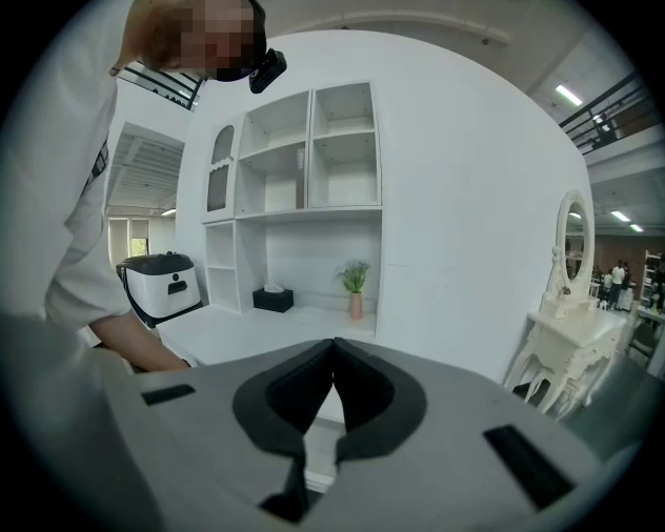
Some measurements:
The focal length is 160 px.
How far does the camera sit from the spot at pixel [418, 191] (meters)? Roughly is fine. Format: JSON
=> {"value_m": 0.65}
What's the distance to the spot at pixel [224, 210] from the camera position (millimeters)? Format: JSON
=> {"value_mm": 690}
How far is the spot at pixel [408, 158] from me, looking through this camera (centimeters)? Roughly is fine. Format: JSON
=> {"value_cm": 64}
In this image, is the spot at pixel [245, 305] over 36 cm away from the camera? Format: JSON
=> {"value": true}
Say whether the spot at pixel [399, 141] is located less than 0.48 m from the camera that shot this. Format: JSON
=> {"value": false}
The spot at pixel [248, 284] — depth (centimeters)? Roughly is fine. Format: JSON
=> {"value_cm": 81}
